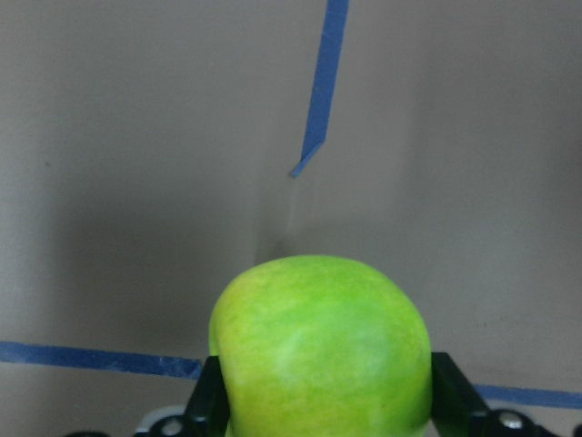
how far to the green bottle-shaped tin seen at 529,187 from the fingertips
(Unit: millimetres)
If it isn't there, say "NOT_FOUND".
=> NOT_FOUND
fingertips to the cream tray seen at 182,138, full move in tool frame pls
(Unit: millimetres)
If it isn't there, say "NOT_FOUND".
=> NOT_FOUND
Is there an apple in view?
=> Yes
